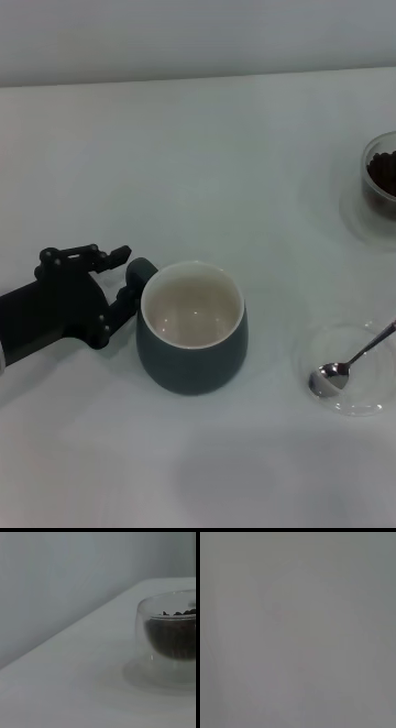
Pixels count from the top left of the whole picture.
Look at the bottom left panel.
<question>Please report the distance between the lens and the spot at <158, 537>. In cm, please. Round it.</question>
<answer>84 centimetres, roughly.</answer>
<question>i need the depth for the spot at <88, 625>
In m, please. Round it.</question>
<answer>The spot at <88, 625> sits about 0.61 metres away.</answer>
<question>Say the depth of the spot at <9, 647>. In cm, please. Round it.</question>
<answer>52 centimetres.</answer>
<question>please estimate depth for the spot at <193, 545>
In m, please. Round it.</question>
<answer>0.96 metres, roughly.</answer>
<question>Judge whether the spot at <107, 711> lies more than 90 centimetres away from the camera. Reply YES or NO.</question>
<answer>NO</answer>
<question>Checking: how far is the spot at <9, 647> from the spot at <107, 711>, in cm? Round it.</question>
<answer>My estimate is 19 centimetres.</answer>
